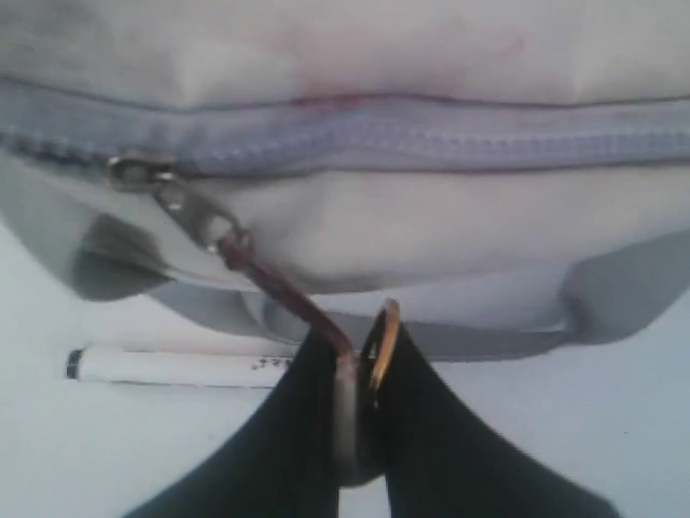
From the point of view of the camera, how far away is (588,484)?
0.28m

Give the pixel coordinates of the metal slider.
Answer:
(135, 169)

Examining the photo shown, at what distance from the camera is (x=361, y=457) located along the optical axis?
0.10m

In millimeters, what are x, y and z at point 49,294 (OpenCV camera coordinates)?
(-124, 25, 225)

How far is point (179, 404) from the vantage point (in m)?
0.24

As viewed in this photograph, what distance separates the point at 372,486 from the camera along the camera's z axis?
25.9 cm

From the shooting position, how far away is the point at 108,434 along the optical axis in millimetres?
240

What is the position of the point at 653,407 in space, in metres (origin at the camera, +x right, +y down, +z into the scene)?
(0.158, 0.088, 0.274)

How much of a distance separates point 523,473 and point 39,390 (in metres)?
0.23

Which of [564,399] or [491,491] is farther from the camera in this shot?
[564,399]

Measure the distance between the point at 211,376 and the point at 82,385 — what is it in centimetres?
5.5

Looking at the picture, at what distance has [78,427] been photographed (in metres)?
0.24

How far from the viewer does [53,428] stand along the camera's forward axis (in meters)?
0.24

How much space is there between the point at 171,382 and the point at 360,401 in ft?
0.53

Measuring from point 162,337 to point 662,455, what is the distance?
26.2 cm

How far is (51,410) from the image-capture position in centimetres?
23.4

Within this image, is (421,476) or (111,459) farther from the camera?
(111,459)

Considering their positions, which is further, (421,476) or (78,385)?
(78,385)
